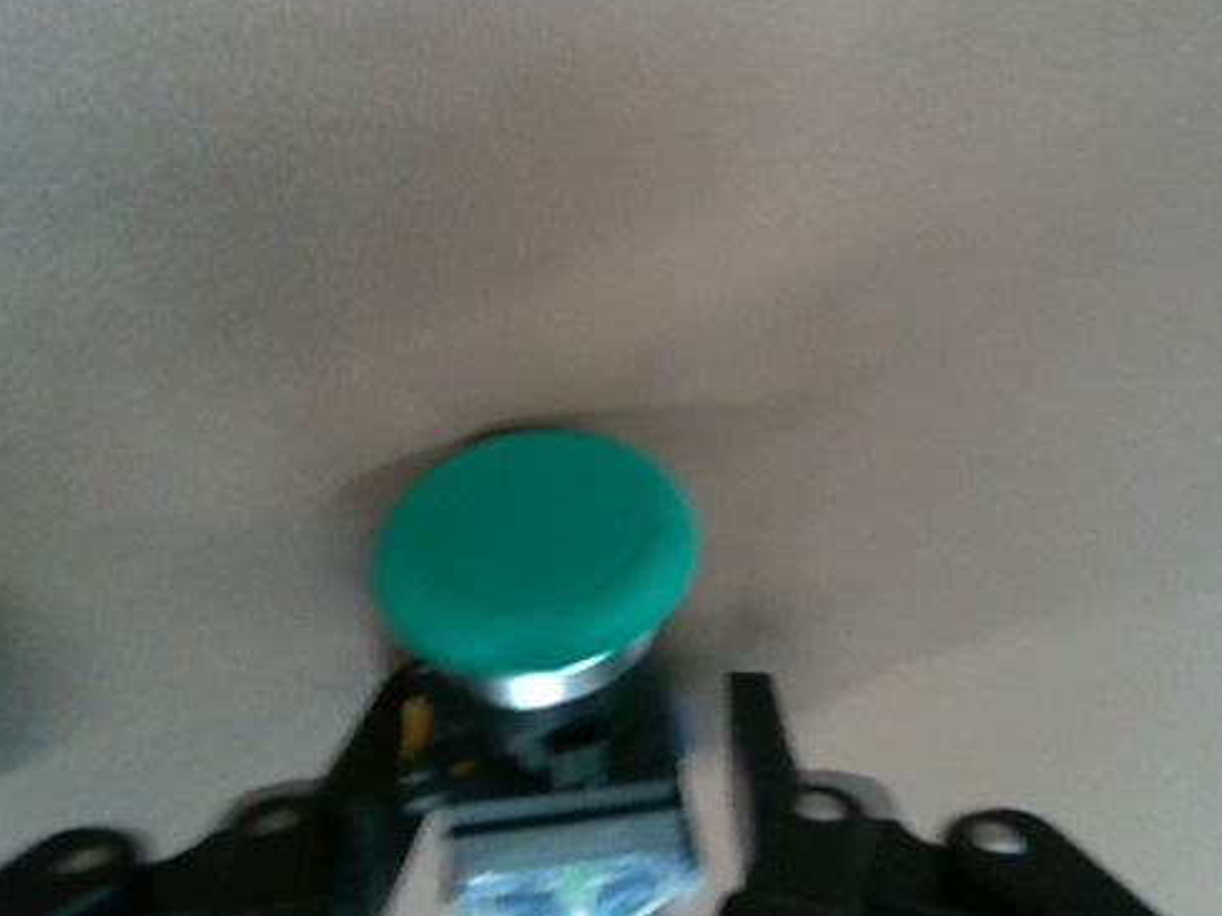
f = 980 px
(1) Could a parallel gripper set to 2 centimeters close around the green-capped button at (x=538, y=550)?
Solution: No
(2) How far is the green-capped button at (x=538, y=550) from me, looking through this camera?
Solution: About 11.4 centimeters
